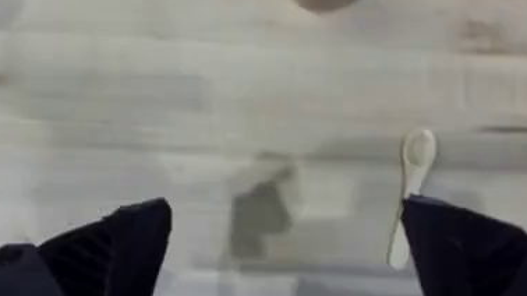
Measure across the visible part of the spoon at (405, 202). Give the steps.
Physical size ≈ 10.9 cm
Endpoints: (390, 265), (424, 128)
Size in pixels = √((424 − 390)² + (265 − 128)²) = 141 px
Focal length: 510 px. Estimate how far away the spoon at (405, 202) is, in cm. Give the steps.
Depth = focal length × physical size / size in pixels = 510 × 10.9 / 141 = 39.4 cm
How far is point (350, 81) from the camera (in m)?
0.40
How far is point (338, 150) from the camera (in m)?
0.40
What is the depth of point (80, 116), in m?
0.40
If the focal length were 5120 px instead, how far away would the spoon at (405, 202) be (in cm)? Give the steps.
Depth = focal length × physical size / size in pixels = 5120 × 10.9 / 141 = 395.8 cm
